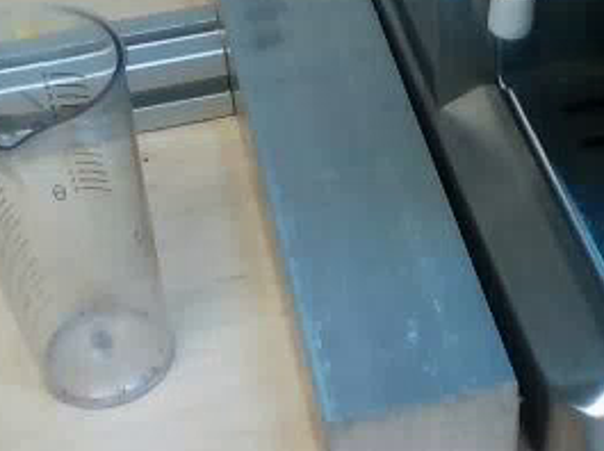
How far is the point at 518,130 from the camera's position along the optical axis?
15.84 inches

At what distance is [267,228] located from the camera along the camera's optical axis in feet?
1.343

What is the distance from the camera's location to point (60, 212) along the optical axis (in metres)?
0.352

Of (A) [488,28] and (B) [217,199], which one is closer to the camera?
(A) [488,28]

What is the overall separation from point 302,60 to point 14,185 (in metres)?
0.127

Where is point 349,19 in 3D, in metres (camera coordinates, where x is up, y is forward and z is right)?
(0.068, 0.453, 0.016)

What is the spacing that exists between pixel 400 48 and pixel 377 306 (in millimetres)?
113

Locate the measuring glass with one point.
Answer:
(60, 210)

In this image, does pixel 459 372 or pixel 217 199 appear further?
pixel 217 199

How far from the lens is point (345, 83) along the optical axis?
431mm

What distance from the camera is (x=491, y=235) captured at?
0.380 meters

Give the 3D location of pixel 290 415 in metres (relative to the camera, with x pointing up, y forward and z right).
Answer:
(-0.056, 0.405, -0.003)

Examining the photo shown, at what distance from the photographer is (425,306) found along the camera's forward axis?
0.362 metres

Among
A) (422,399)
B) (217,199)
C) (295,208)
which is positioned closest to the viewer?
(422,399)

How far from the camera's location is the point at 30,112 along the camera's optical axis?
1.237ft

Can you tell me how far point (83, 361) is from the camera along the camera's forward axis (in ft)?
1.309

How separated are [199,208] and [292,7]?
74 millimetres

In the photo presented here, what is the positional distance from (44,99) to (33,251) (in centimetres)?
4.3
